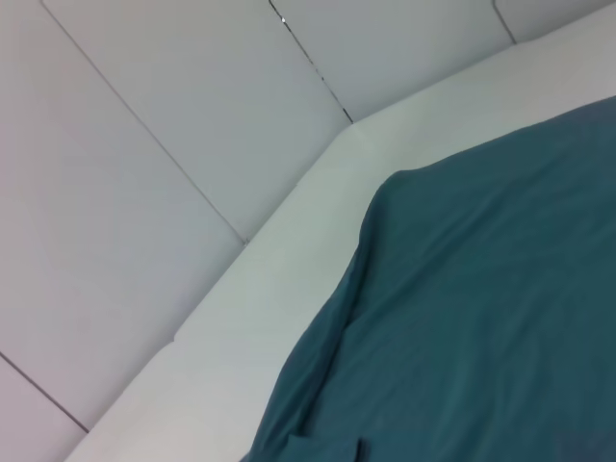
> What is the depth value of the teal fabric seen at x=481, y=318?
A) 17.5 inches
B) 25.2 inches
A)
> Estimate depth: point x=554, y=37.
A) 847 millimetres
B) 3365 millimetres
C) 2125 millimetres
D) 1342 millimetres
A)
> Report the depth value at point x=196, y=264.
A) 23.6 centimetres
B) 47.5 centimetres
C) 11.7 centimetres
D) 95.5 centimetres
D)
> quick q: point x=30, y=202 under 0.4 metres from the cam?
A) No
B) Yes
A)
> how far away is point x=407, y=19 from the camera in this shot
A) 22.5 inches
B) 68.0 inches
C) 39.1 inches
C)
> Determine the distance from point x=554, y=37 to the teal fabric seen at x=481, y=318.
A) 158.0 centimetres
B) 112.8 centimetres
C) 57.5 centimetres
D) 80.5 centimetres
C)
